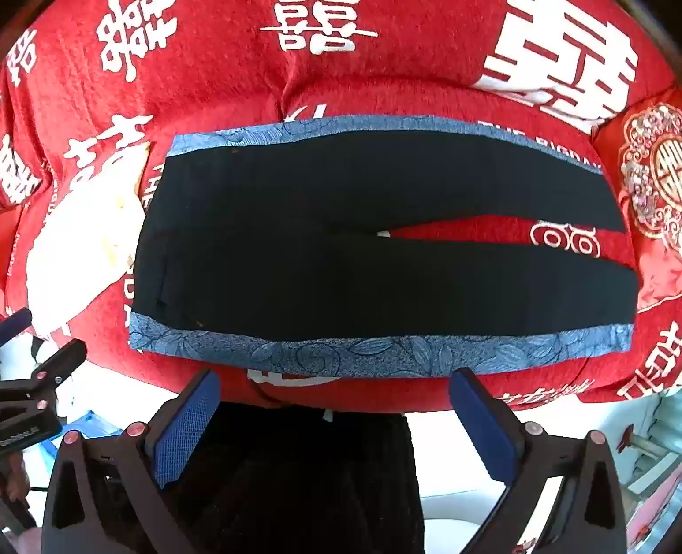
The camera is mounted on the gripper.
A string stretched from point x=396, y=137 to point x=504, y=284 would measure 24 cm.
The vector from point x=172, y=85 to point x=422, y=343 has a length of 58 cm.
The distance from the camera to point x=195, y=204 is 33 cm.
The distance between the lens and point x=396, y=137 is 33 cm.
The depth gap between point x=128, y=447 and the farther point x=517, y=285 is 23 cm.
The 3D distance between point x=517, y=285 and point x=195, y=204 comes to 43 cm.
